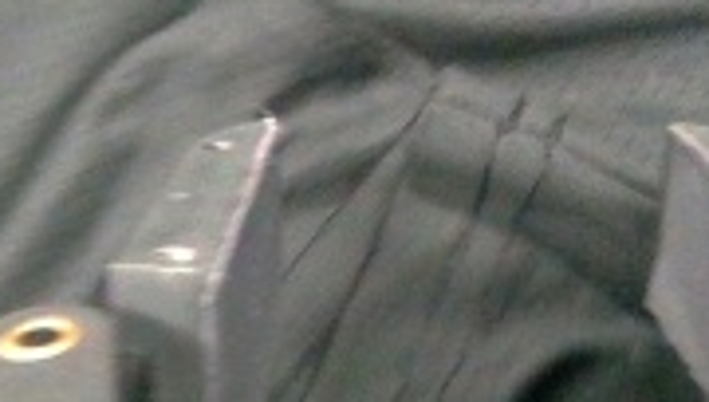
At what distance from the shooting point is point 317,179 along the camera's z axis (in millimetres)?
124

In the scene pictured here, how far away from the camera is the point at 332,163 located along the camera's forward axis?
0.410ft

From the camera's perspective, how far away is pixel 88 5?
0.508ft

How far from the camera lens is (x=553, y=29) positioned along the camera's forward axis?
129 mm

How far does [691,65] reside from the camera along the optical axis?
0.13 metres

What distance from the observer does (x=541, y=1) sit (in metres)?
0.13

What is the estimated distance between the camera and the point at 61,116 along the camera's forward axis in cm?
15.2
